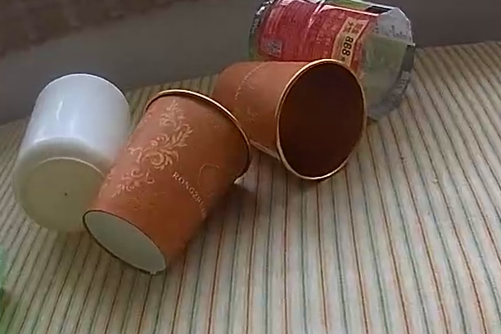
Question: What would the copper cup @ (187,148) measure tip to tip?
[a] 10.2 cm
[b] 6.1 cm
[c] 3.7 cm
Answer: [a]

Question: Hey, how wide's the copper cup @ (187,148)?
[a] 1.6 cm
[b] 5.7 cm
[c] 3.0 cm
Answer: [b]

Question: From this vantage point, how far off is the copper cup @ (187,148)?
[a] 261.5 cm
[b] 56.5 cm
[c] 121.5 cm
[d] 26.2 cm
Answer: [d]

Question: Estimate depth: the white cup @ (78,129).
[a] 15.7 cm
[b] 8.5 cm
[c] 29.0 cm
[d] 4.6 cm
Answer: [c]

